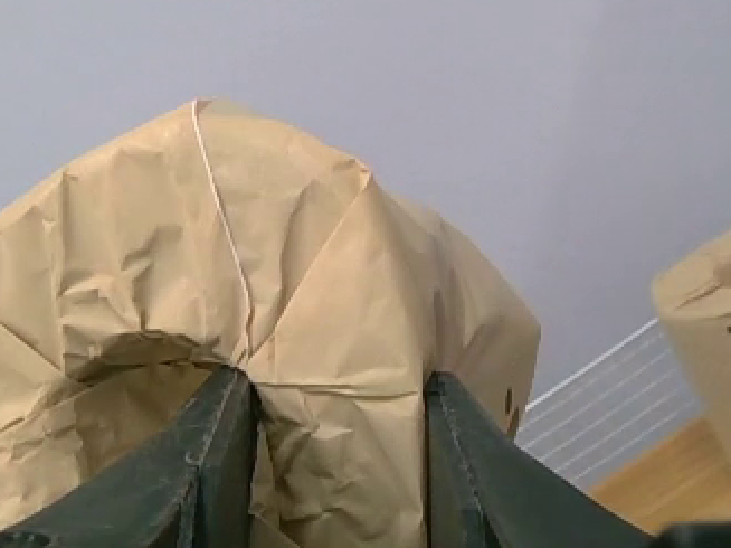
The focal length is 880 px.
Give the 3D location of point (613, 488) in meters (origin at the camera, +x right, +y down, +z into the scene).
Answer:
(0.149, 0.129, 0.524)

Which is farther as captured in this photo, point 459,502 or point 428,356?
point 428,356

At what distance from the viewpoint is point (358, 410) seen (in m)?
0.13

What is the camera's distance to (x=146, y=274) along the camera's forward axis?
0.14 meters

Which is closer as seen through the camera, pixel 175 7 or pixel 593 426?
pixel 175 7

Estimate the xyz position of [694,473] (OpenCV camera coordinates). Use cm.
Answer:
(18.4, 11.1, 48.7)

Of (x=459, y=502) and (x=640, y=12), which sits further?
(x=640, y=12)

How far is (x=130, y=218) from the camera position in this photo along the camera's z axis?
5.41 inches

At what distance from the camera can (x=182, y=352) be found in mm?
138

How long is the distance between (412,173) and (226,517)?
24.48 inches

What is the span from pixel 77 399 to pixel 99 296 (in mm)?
18

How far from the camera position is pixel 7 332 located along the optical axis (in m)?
0.14

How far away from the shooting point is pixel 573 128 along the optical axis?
2.197ft

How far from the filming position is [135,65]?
2.272 ft

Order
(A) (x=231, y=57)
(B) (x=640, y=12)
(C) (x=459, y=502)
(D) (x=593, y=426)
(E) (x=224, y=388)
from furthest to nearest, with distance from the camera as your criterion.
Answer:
(D) (x=593, y=426) > (A) (x=231, y=57) > (B) (x=640, y=12) > (E) (x=224, y=388) > (C) (x=459, y=502)

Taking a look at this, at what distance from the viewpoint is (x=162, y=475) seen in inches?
3.71

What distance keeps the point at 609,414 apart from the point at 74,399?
2.226ft

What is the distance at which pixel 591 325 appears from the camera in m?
0.73

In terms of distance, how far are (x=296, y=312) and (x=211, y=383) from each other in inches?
0.64

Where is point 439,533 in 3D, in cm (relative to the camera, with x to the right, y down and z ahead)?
(0.8, 2.8, 9.4)

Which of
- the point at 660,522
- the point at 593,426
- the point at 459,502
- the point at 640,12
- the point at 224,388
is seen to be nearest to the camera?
the point at 459,502

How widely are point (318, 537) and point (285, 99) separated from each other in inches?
23.28

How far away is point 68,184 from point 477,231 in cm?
58.9
